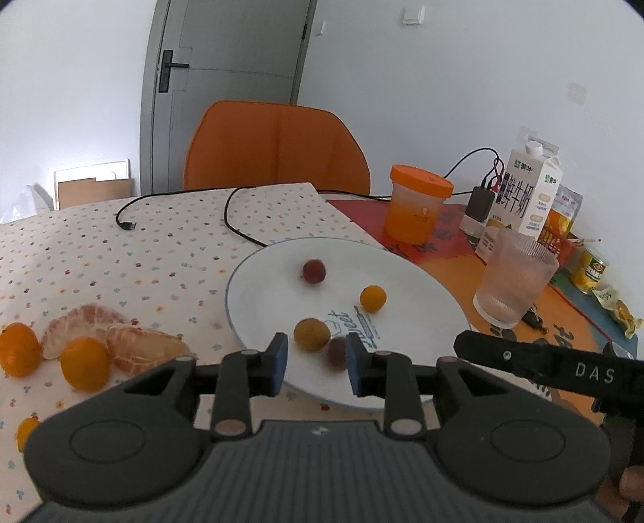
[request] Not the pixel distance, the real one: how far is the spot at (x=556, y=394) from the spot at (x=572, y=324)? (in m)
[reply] roughly 0.197 metres
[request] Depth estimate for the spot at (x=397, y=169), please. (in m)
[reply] Roughly 0.413 metres from the viewpoint.
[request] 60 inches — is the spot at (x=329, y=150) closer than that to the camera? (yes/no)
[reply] Yes
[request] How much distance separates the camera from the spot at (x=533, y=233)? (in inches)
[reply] That's 15.4 inches.
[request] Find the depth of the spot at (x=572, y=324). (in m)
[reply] Somewhere near 0.342 metres.
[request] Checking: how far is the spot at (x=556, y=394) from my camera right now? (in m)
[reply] Looks like 0.221 metres.
